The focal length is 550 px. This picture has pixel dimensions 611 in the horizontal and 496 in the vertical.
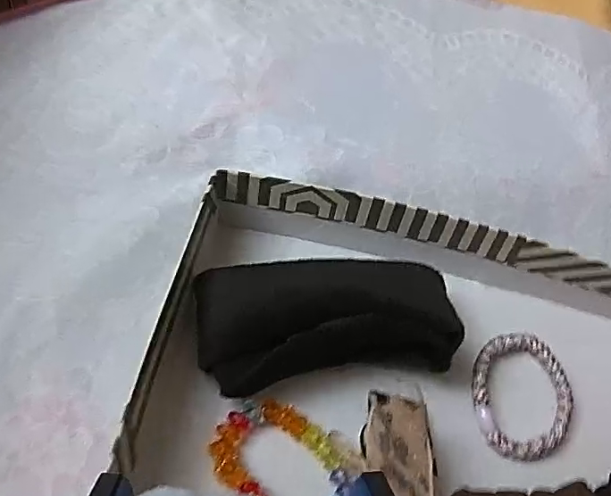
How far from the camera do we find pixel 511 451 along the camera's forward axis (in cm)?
20.7

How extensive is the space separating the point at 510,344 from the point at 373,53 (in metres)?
0.18

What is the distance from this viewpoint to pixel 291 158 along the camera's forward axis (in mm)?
282

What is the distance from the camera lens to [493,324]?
0.26 meters

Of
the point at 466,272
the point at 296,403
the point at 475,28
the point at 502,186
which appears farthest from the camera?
the point at 475,28

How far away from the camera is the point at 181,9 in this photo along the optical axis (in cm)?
31.4

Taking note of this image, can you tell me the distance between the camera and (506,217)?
28.6 centimetres

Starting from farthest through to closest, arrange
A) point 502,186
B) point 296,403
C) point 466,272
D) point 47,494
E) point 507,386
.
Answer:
point 502,186
point 466,272
point 507,386
point 296,403
point 47,494

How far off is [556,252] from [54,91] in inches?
11.35

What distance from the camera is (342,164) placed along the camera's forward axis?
28.3 centimetres

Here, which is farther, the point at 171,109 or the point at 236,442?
the point at 171,109

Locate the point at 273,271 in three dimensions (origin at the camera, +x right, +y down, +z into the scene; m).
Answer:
(-0.012, 0.009, 0.217)

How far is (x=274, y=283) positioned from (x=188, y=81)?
14.7 centimetres

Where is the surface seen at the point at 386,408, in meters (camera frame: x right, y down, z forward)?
(0.029, 0.055, 0.187)

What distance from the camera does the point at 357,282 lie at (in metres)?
0.21

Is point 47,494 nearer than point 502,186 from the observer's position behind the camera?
Yes

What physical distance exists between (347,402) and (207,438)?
0.06m

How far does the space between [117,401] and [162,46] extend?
21.0 centimetres

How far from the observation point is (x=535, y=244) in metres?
0.25

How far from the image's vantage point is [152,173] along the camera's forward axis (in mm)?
276

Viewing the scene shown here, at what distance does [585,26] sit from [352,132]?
0.21m

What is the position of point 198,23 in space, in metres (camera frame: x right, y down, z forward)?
(-0.060, -0.138, 0.311)
